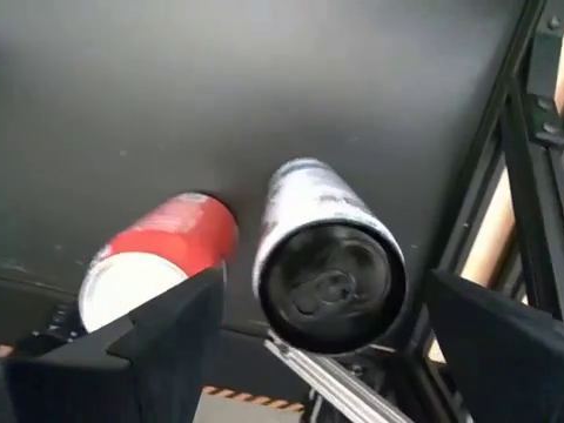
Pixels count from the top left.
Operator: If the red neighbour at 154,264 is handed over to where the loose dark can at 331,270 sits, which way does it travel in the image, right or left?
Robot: right
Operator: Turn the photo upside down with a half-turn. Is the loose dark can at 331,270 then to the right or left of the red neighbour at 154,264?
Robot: left
